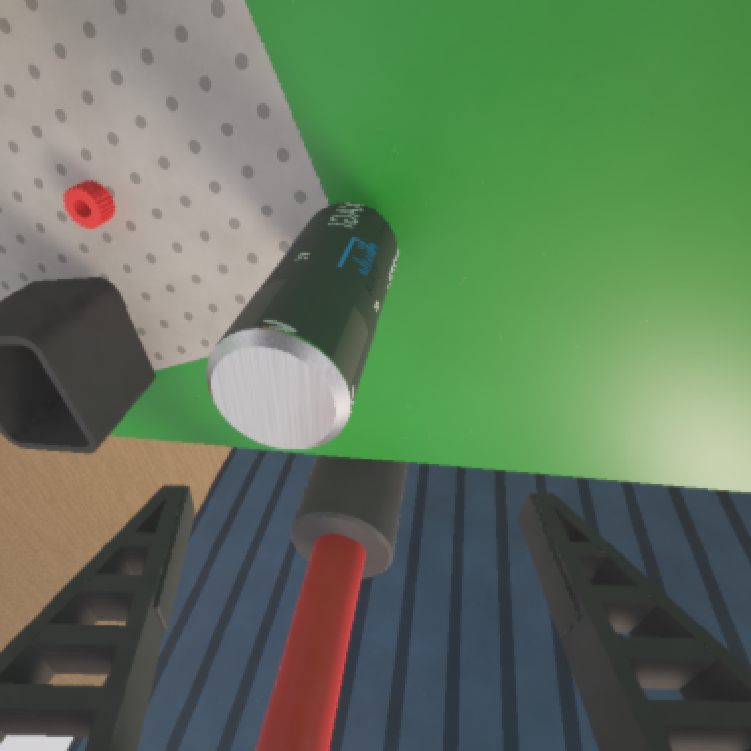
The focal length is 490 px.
Side of the can @ (307, 333) with respect to the end effector: left or right?
A: right B: left
B: left
The gear @ (93, 198): how far in front of the fingers, along the direction the hand points?
A: 357 mm B: 212 mm
B: 212 mm
what sideways move puts the gripper in line with the bin @ (72, 350)?
A: left 157 mm B: right 157 mm
A: left 157 mm
How far off is the bin @ (72, 350) from whoever took this picture?
A: 294 mm B: 415 mm
A: 294 mm
How far does the can @ (307, 333) lie from the point of view of this shot?
A: 156 mm B: 95 mm
A: 156 mm
So is the gear @ (93, 198) left of the fingers, or right of them?
A: left B: right
A: left
Is the spot at (131, 250) located at the right of the gripper, in this picture?
A: No B: Yes
A: No
